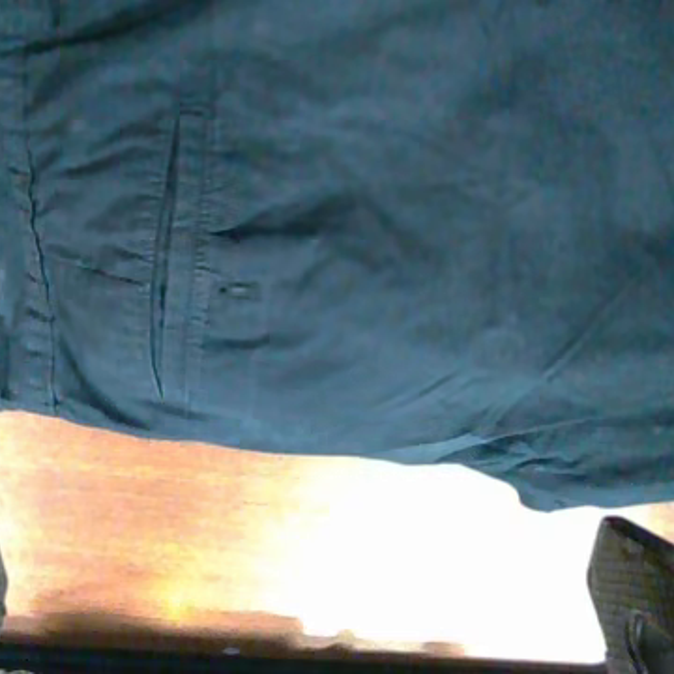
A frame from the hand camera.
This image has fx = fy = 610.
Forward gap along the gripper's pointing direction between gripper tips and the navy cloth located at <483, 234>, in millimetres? 225 millimetres
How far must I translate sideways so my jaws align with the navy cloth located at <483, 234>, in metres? right 0.091 metres
